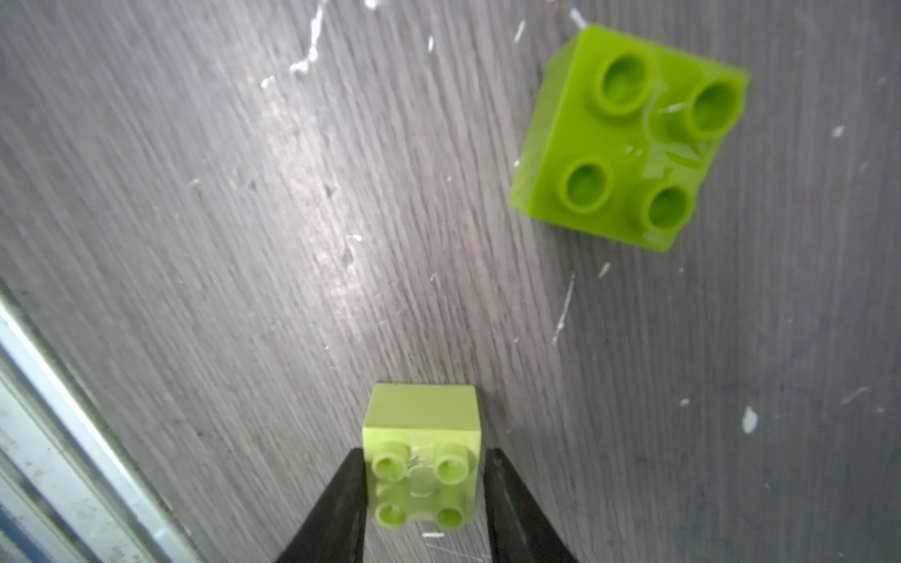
In this image, the depth of the green brick @ (420, 425) is roughly 0.085 meters.
To grasp the green brick @ (420, 425), the gripper must open about 0.031 meters.
From where the picture was taken, the brighter lime square studded brick @ (639, 106) is about 0.058 meters away.
The distance from the brighter lime square studded brick @ (639, 106) to the green brick @ (420, 425) is 0.083 meters.
